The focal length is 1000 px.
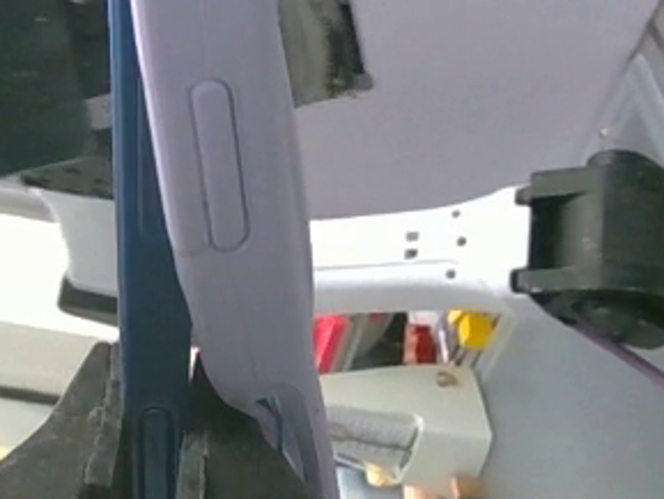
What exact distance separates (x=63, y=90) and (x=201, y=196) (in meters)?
0.175

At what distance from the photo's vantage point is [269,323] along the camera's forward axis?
105 mm

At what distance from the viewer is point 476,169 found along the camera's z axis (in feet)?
2.864

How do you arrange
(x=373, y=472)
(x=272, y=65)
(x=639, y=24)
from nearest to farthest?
(x=272, y=65) < (x=639, y=24) < (x=373, y=472)

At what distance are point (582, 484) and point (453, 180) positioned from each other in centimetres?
27.2

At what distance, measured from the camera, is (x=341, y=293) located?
58.2 cm

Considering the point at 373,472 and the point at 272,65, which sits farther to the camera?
the point at 373,472

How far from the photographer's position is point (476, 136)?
2.792 ft

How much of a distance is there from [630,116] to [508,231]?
303mm

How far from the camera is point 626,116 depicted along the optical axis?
796mm

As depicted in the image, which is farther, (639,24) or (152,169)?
(639,24)

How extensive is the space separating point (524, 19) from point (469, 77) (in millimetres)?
61

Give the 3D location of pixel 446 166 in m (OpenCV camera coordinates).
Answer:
(0.095, -0.071, 0.869)

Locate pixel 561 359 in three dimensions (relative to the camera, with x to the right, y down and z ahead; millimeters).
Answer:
(182, 89, 838)

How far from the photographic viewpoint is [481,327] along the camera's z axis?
1.001 meters

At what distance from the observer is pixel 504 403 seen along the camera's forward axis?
3.068ft

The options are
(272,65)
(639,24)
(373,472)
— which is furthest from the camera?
(373,472)

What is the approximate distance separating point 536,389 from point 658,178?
0.387 metres

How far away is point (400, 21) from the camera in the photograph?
0.778 m

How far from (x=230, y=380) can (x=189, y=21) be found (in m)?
0.040

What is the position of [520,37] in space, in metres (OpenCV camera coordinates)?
(0.142, -0.163, 0.791)

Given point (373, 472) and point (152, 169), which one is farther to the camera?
point (373, 472)

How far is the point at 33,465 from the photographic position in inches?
3.66
